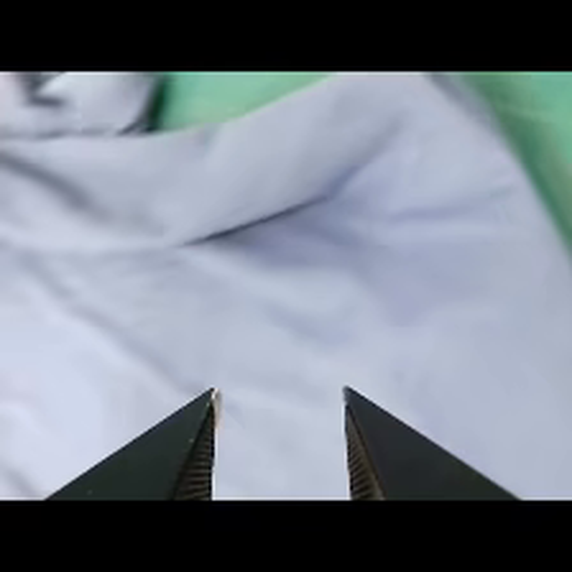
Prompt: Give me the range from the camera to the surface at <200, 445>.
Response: 13.7 cm.

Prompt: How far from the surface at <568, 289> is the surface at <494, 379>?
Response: 5.6 cm.

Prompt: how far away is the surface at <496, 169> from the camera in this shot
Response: 28.0 cm.

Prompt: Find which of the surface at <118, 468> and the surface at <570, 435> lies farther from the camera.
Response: The surface at <570, 435>.

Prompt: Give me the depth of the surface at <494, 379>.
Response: 29.8 cm.

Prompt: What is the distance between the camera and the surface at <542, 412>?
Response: 29.0 cm.

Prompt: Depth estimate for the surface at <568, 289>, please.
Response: 27.4 cm.

